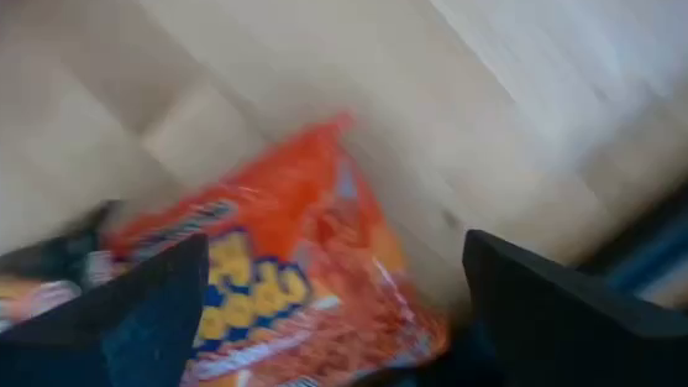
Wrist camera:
Is the gripper lined up with the orange-red loose packet @ <272, 272> to within 2.6 centimeters?
Nope.
What's the z-distance of the orange-red loose packet @ <272, 272> from the camera? A rough figure will do.
About 16 centimeters from the camera.
